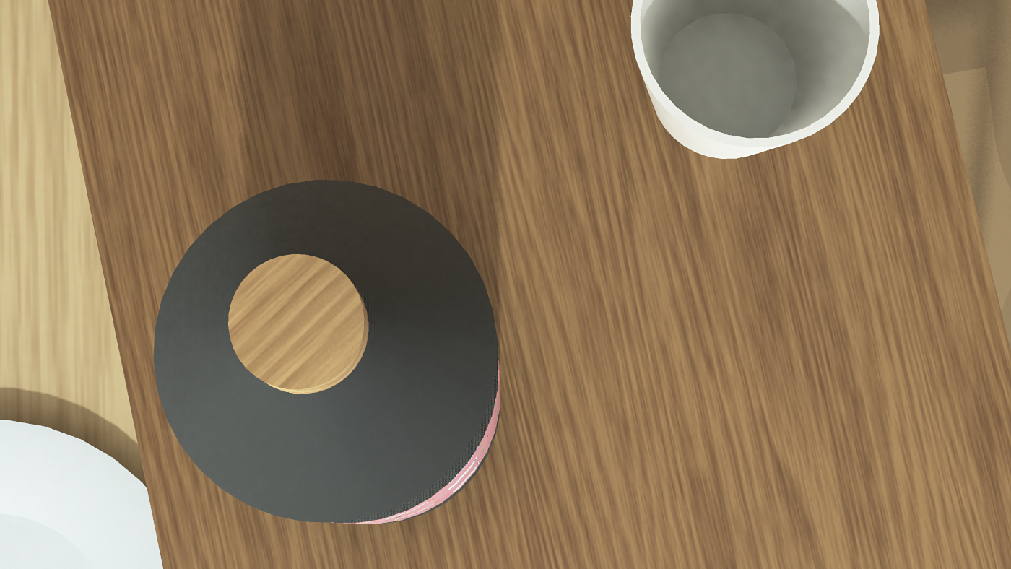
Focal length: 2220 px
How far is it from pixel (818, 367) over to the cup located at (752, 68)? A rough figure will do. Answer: approx. 11 cm
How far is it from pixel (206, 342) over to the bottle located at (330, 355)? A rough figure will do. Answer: approx. 6 cm
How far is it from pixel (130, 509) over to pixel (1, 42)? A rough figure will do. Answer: approx. 23 cm
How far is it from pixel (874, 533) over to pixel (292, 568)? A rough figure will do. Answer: approx. 21 cm
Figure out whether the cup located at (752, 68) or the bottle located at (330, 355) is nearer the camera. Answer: the bottle
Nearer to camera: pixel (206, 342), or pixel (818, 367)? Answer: pixel (206, 342)
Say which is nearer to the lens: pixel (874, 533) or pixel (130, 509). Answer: pixel (874, 533)
